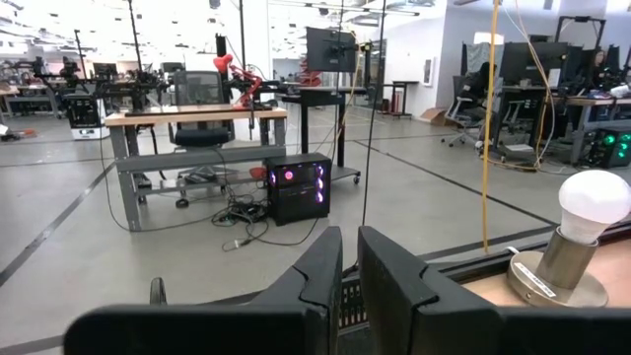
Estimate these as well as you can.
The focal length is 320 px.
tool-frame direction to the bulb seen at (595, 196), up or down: Down
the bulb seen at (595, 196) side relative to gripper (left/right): Right
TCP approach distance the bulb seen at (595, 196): 19.3 centimetres
